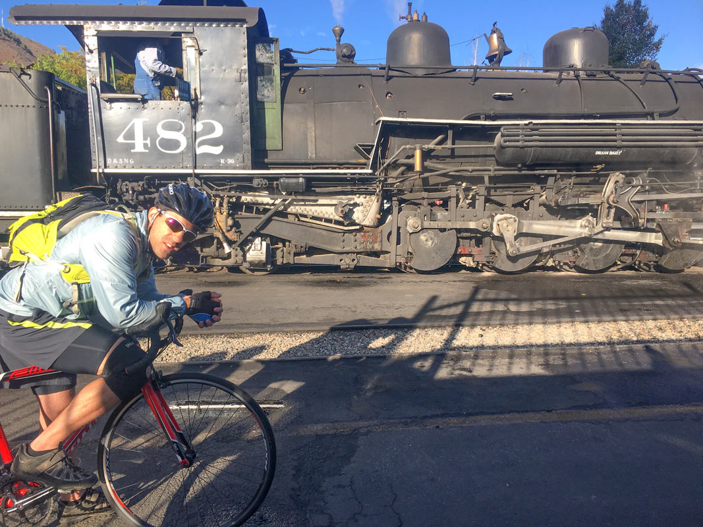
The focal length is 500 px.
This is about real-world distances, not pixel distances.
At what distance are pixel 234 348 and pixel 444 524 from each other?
292 centimetres

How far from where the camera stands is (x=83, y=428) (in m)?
2.30

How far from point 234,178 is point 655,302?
5968 millimetres

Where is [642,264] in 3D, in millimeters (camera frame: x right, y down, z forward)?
(5017, 17, 8586)

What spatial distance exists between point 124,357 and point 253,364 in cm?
225

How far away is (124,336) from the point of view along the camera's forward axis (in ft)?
7.22

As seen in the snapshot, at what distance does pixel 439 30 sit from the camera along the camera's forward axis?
859 centimetres

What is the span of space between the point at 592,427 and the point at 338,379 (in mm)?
1832

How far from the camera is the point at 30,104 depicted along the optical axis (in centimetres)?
671

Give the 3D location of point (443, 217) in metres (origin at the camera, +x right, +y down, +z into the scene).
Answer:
(1.43, -0.72, 7.78)

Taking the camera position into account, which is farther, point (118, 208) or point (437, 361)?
point (437, 361)

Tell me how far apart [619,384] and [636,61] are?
18.3m

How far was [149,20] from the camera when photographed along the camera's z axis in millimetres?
6848

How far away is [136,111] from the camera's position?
22.8 ft

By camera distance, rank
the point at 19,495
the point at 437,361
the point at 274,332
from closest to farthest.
the point at 19,495
the point at 437,361
the point at 274,332

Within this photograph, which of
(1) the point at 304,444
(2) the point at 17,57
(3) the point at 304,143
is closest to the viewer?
(1) the point at 304,444

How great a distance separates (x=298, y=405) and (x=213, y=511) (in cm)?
120

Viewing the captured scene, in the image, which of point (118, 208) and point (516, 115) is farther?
point (516, 115)

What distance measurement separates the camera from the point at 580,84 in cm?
800

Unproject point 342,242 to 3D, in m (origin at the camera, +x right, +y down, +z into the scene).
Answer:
(-0.13, -0.32, 7.78)

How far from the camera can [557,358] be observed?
439 cm

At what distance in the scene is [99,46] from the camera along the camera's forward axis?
22.7ft

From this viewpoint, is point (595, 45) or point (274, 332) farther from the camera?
point (595, 45)
